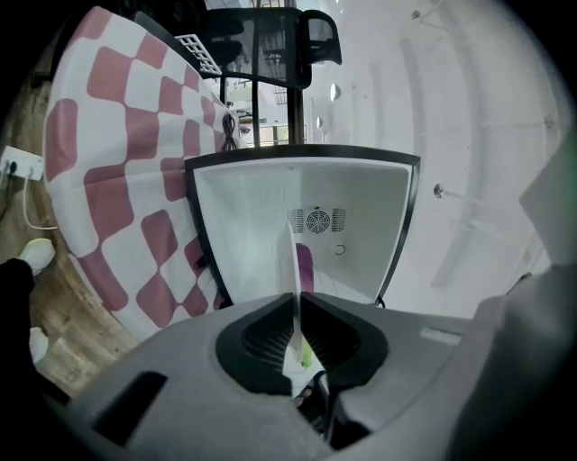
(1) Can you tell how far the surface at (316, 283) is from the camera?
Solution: I'd say 460 mm.
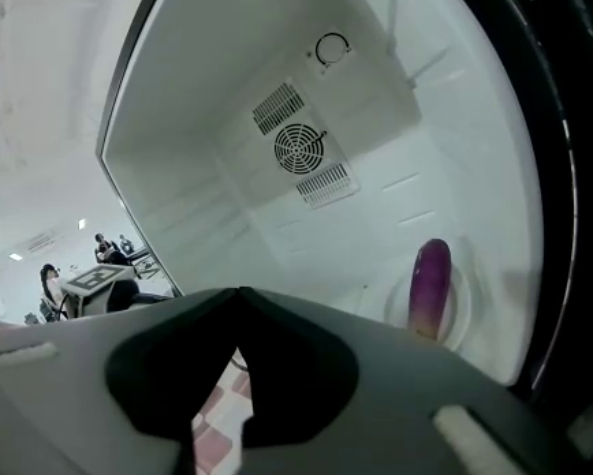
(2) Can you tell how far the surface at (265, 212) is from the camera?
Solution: I'd say 425 mm.
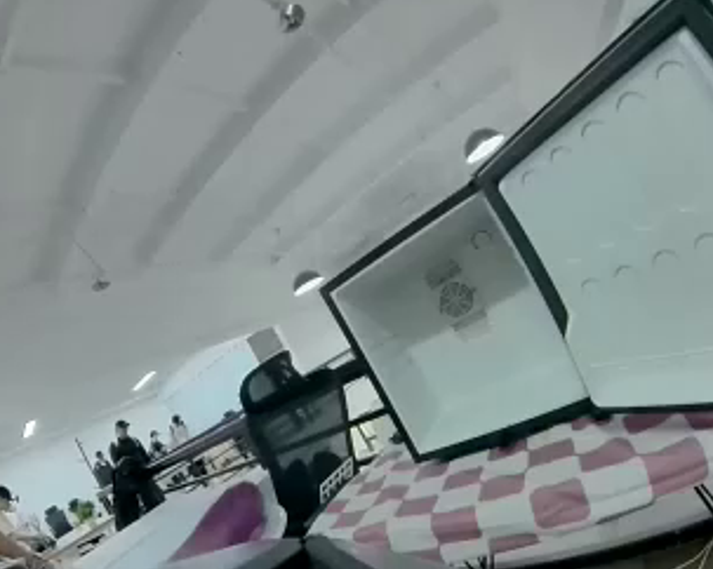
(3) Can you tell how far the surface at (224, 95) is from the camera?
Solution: I'd say 3262 mm.
